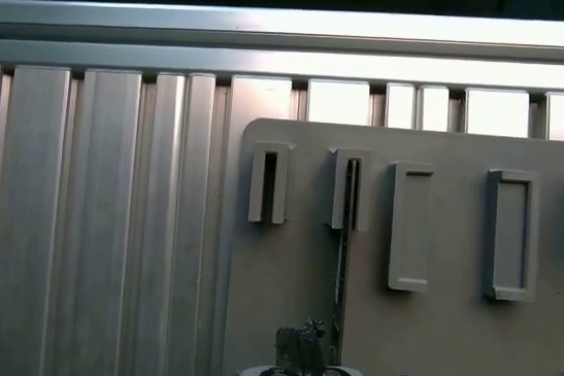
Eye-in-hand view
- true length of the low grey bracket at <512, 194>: 0.057m
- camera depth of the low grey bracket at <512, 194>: 0.184m
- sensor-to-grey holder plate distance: 0.192m
